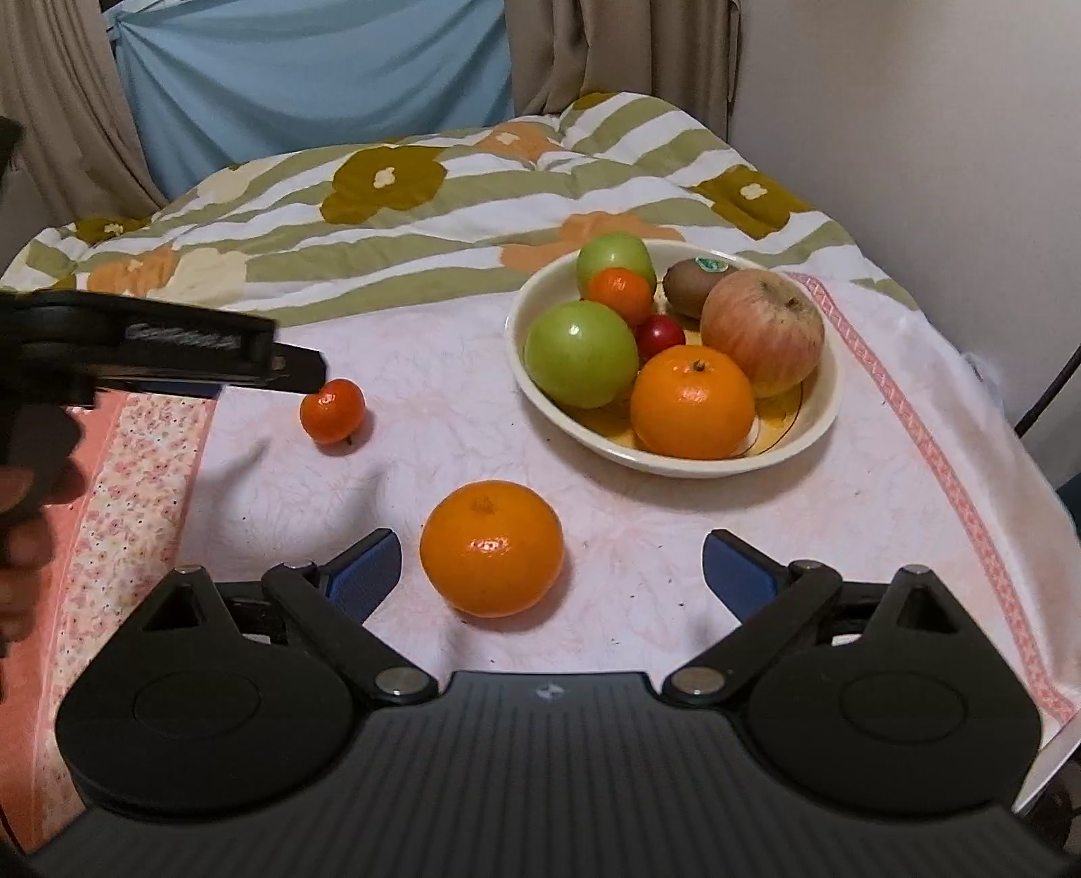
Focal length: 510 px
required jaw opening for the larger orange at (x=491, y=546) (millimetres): 57
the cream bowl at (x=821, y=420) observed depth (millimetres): 229
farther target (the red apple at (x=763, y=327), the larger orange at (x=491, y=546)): red apple
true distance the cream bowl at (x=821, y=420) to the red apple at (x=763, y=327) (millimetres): 56
